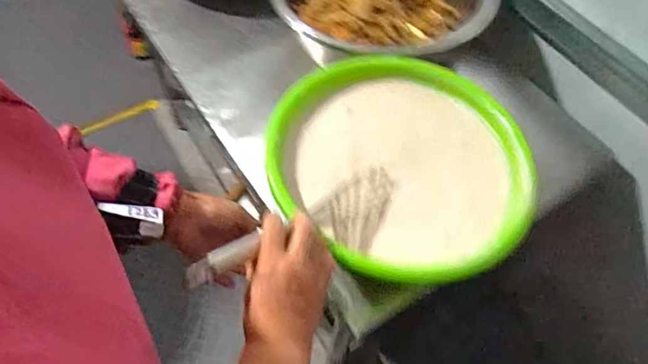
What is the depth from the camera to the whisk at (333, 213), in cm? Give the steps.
Opposite edges: (186, 288), (392, 177)
Real size across the view ~ 27.6 cm
Apparent size = sqrt((392 - 186)**2 + (288 - 177)**2) = 234 px
Focal length ~ 470 px
Distance from the camera = focal length * real size / apparent size = 470 * 27.6 / 234 = 55.4 cm
